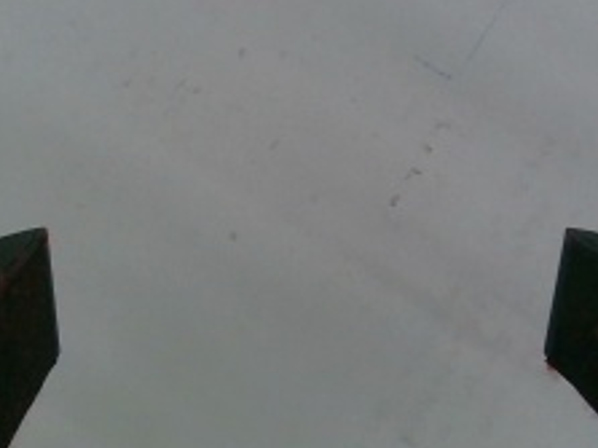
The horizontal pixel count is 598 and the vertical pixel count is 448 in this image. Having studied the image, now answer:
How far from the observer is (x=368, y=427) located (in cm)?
20.7

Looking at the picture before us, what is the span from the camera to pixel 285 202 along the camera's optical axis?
8.18 inches

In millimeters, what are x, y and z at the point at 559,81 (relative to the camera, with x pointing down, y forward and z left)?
(-47, 201, -86)

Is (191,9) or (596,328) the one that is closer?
(596,328)

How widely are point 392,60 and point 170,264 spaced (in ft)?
0.35

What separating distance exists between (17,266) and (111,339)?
14.0 centimetres

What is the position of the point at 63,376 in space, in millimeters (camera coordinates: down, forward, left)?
(58, 214, 90)

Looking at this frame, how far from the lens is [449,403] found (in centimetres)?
20.5

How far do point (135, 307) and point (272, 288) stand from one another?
2.03 inches

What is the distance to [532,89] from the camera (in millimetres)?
202

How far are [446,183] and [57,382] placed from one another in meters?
0.16

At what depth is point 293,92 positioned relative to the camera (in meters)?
0.21

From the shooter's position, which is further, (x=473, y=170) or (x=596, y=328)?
(x=473, y=170)

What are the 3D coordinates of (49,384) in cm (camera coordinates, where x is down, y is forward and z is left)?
(6.1, 21.4, 9.5)

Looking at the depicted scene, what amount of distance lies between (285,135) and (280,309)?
0.203 ft

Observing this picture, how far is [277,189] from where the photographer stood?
208 millimetres

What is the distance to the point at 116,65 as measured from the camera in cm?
21.1

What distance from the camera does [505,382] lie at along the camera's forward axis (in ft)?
0.67

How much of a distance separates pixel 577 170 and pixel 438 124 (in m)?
0.05

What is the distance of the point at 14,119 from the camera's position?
0.21 metres
